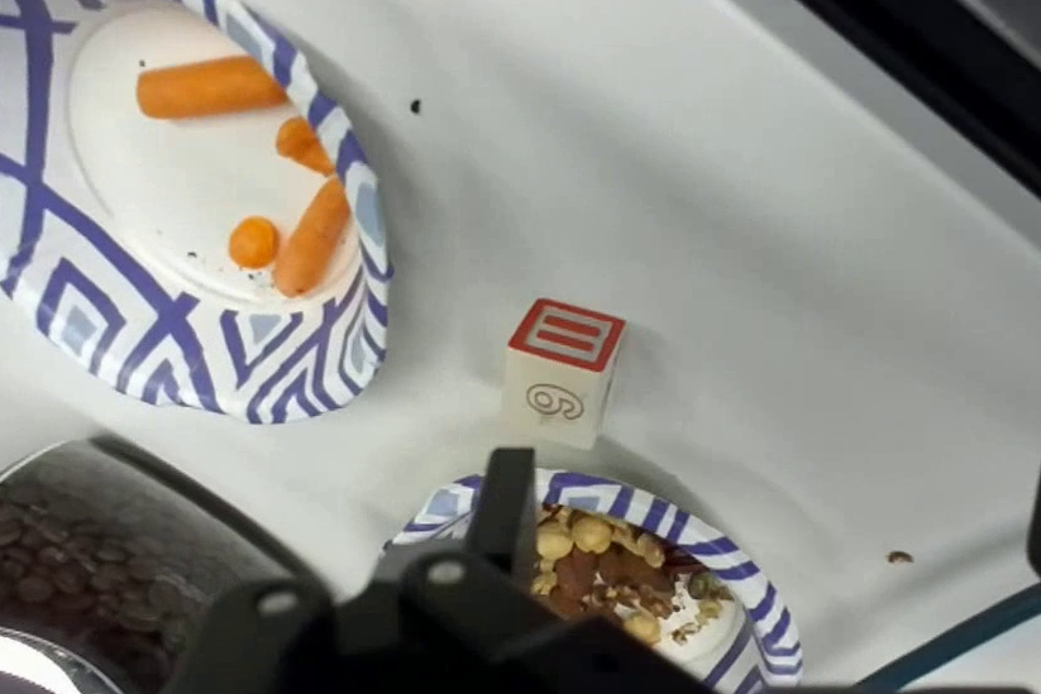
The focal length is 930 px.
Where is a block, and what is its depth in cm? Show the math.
Pixel: (560, 378)
Edge pixels: (541, 438), (573, 305)
Size in pixels = √((573 - 541)² + (438 - 305)²) = 137 px
Actual size ≈ 4.2 cm
Distance from the camera = focal length × actual size / size in pixels = 930 × 4.2 / 137 = 28.5 cm
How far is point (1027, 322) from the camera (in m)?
0.253
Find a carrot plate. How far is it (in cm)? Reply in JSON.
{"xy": [158, 197], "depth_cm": 30.6}
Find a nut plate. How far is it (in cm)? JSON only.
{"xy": [734, 577], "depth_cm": 28.6}
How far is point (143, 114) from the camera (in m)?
0.274
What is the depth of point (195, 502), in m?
0.396
